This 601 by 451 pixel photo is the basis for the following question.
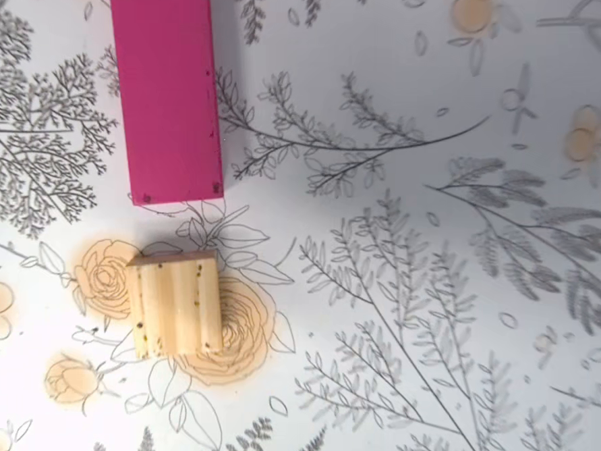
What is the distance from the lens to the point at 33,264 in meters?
0.141

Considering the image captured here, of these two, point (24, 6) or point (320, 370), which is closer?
point (24, 6)

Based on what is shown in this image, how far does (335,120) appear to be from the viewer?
16.0 centimetres

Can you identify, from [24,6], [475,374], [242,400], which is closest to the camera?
[24,6]

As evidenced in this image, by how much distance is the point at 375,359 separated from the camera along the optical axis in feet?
0.571

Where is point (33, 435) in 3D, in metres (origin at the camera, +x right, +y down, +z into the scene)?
(-0.098, 0.072, 0.147)

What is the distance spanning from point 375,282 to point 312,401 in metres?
0.047

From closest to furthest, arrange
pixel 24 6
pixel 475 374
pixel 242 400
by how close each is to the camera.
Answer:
1. pixel 24 6
2. pixel 242 400
3. pixel 475 374

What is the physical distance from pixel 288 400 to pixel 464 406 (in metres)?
0.067

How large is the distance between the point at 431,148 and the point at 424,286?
0.148 ft

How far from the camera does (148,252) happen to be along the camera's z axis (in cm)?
15.0

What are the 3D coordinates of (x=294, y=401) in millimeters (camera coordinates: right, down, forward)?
(-3, 61, 169)

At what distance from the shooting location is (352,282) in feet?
0.552

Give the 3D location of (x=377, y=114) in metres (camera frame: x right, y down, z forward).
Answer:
(0.024, -0.034, 0.163)

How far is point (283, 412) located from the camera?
0.552 ft

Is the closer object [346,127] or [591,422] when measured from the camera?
[346,127]

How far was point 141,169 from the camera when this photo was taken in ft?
0.435

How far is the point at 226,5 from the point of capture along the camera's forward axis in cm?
14.7

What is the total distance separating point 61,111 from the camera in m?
0.138

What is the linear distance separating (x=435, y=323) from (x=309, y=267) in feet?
0.168

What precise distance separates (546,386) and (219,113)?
6.09 inches
